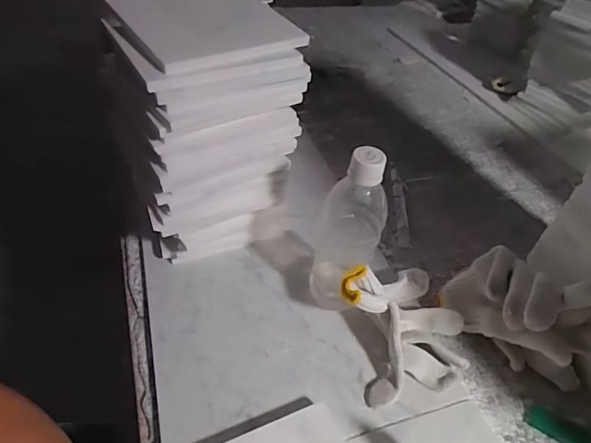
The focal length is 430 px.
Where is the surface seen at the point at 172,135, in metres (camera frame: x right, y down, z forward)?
(-0.111, -0.077, 0.384)

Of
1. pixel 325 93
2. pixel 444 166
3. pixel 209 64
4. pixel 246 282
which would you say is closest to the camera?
pixel 209 64

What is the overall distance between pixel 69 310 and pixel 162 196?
1141 mm

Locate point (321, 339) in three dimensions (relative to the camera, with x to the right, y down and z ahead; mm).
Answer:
(29, 131, 475)

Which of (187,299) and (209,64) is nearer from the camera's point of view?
(209,64)

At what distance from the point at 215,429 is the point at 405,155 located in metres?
0.562

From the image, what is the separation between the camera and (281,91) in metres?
0.428

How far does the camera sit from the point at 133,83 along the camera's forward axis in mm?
402

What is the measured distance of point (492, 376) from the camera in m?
0.475

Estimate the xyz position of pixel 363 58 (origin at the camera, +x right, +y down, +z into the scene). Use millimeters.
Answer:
(181, -437, 1146)

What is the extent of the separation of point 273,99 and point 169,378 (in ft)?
0.986

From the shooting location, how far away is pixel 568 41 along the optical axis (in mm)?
782

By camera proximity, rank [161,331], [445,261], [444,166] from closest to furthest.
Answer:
[161,331], [445,261], [444,166]

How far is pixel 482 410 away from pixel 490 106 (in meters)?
0.730

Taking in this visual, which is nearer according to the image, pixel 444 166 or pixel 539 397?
pixel 539 397

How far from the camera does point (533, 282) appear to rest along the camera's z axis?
1.504 feet

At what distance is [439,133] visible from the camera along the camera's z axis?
2.765 feet

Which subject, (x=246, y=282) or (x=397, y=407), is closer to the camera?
(x=397, y=407)

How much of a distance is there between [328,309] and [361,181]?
186 millimetres

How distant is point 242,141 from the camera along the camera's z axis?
0.434 meters

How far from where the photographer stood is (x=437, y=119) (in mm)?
889

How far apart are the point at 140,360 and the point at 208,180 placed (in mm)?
205

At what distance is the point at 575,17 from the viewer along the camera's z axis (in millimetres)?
759
